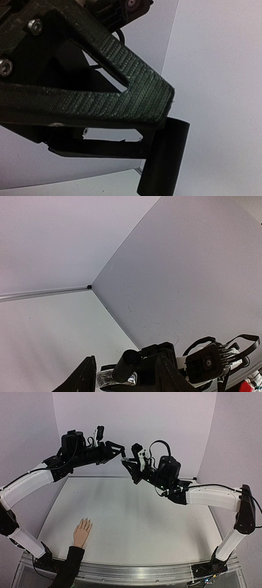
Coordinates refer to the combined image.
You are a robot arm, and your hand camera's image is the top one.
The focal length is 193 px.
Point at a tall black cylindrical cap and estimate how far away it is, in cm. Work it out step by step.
Position in the image: (163, 157)
Endpoints: (148, 155), (180, 164)
Span in the image = √((180 - 148)² + (164 - 155)²) = 33 px
Physical span ≈ 1.4 cm
Depth = focal length · physical span / span in the image = 193 · 1.4 / 33 = 8.2 cm
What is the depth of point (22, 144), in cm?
51.6
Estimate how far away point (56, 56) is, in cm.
9.6
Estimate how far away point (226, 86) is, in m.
0.55
